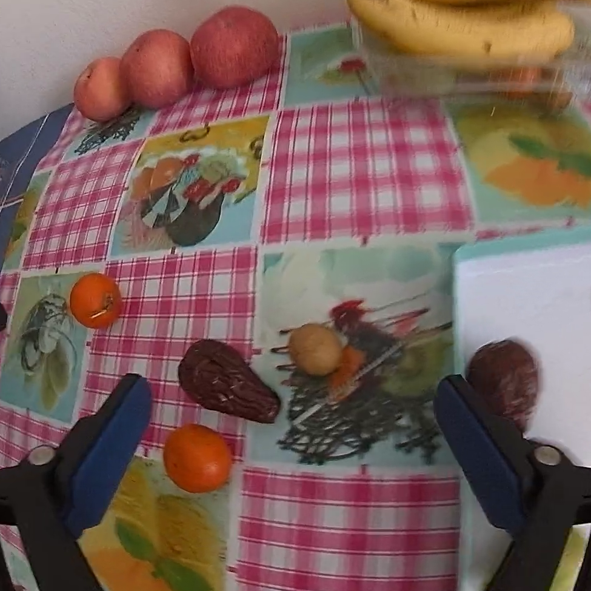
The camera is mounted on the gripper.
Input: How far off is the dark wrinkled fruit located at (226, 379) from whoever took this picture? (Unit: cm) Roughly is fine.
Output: 17
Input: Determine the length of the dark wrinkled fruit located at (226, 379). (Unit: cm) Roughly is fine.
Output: 5
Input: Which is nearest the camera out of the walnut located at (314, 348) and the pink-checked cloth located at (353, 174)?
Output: walnut
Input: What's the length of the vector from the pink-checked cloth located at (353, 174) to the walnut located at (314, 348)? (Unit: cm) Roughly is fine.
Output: 11
